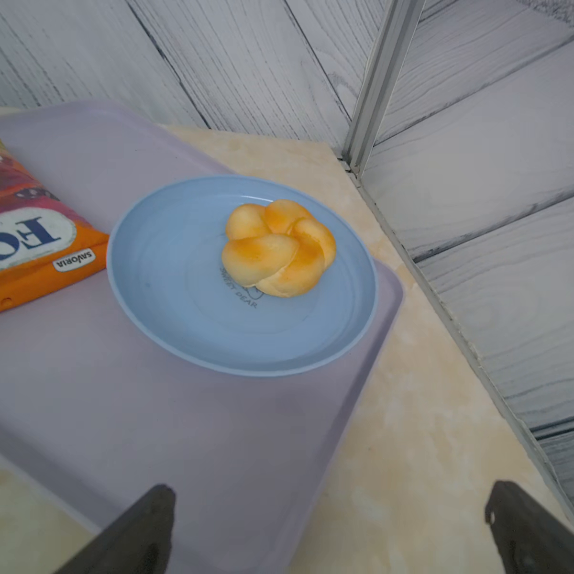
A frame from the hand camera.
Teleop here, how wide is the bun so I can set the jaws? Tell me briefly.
8.0 centimeters
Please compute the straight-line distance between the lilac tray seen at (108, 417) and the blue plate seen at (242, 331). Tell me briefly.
Close to 8.3 centimeters.
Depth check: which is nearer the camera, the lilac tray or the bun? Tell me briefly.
That's the lilac tray.
